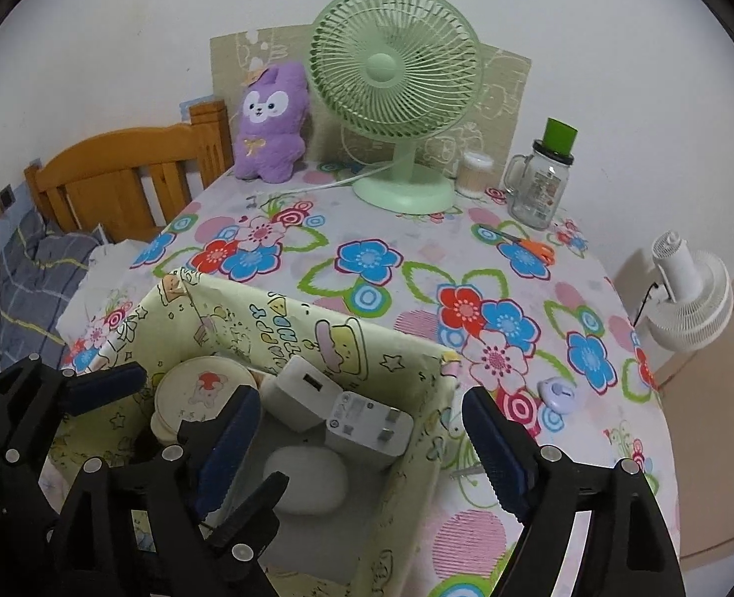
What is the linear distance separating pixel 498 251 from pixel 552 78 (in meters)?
0.38

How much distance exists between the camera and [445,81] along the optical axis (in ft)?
0.88

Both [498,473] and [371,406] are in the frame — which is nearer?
[498,473]

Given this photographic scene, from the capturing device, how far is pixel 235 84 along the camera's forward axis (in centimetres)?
45.8

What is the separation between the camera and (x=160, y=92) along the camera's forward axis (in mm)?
450

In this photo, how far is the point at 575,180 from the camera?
511mm

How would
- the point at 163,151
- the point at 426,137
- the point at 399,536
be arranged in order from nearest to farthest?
the point at 399,536, the point at 426,137, the point at 163,151

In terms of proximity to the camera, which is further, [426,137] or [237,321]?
[426,137]

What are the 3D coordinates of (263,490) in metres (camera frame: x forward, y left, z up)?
(0.097, 0.040, -0.075)

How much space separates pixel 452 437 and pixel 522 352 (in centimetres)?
12.3

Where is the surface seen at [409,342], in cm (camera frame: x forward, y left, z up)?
(16.1, -2.3, -2.3)

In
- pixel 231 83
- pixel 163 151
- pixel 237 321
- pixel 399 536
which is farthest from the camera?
pixel 163 151

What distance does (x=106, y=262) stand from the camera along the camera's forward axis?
0.44m

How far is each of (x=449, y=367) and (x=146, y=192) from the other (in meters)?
0.87

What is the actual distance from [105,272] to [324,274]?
456 millimetres

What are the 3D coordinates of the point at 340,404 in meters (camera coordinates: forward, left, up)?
(0.167, 0.015, -0.061)

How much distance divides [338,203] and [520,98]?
1.310 feet

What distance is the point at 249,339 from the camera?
201 millimetres

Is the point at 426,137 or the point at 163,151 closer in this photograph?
the point at 426,137

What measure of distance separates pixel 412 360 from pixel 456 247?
267 millimetres

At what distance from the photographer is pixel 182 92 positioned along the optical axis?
0.46 m

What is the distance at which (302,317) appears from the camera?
0.17m

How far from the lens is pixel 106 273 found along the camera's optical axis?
41.5 centimetres
